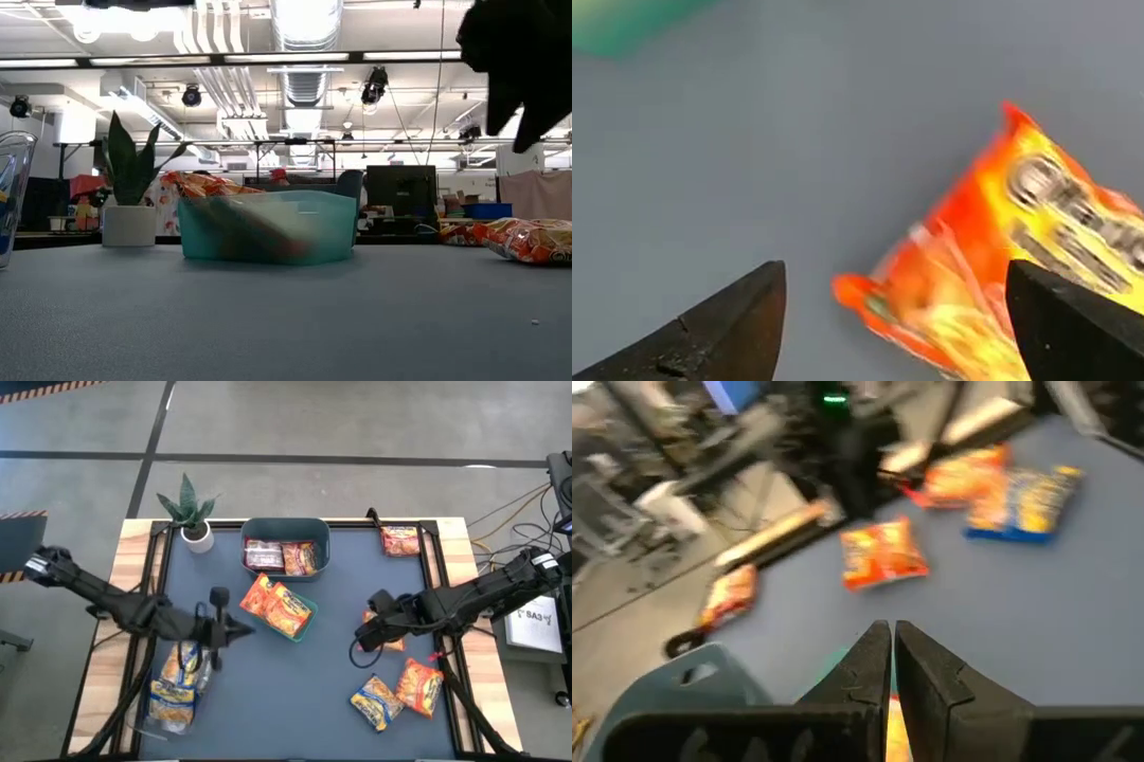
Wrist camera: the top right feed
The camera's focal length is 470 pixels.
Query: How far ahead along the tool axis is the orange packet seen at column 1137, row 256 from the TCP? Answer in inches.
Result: Approx. 2.4 in.
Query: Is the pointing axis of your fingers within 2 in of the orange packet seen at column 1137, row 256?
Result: No.
